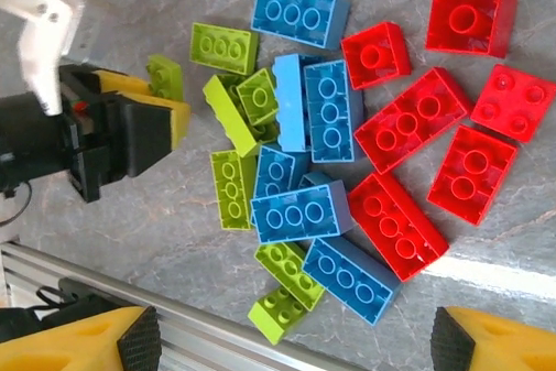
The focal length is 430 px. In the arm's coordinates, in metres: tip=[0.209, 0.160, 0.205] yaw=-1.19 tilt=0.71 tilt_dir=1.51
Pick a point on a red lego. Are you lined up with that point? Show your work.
Red lego: at (472, 15)
Where the gripper would land, going straight down: (494, 185)
Error right in the image ≈ -0.013 m
Error up in the image ≈ 0.086 m
Image right, in the arm's axes = (cos(yaw), sin(yaw)) = (cos(-1.19), sin(-1.19)) = (0.372, -0.928)
Image up, in the arm's axes = (-sin(yaw), cos(yaw)) = (0.928, 0.372)
Move = error right · image right + error up · image up = -0.013 · (0.372, -0.928) + 0.086 · (0.928, 0.372) = (0.075, 0.044) m
New position = tip + move = (0.209, 0.160) + (0.075, 0.044) = (0.284, 0.204) m
Length of the move = √(0.075² + 0.044²) = 0.087 m
Lined up (within 0.02 m)? 0.087 ≥ 0.02, so no
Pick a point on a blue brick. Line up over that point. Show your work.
Blue brick: at (306, 18)
Where the gripper would land, going straight down: (494, 185)
Error right in the image ≈ -0.119 m
Error up in the image ≈ 0.096 m
Image right, in the arm's axes = (cos(yaw), sin(yaw)) = (cos(-1.19), sin(-1.19)) = (0.372, -0.928)
Image up, in the arm's axes = (-sin(yaw), cos(yaw)) = (0.928, 0.372)
Move = error right · image right + error up · image up = -0.119 · (0.372, -0.928) + 0.096 · (0.928, 0.372) = (0.045, 0.146) m
New position = tip + move = (0.209, 0.160) + (0.045, 0.146) = (0.254, 0.306) m
Length of the move = √(0.045² + 0.146²) = 0.153 m
Lined up before moving (within 0.02 m)? 0.153 ≥ 0.02, so no
